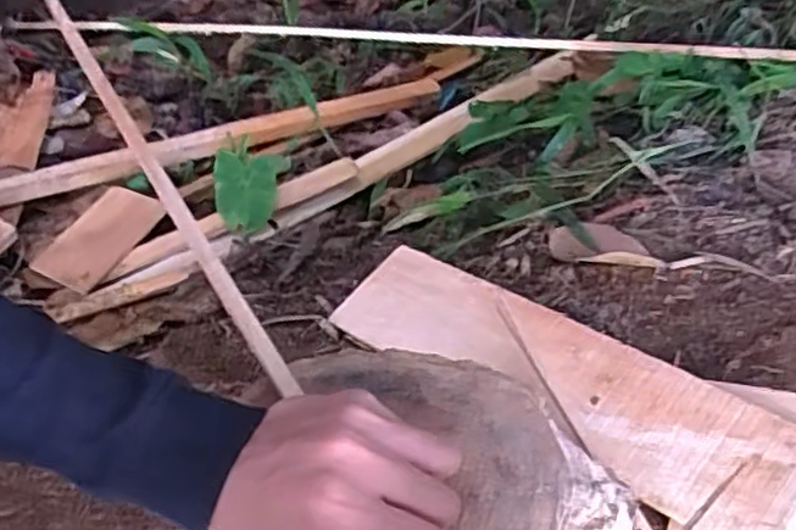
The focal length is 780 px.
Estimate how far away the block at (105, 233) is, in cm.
95.2
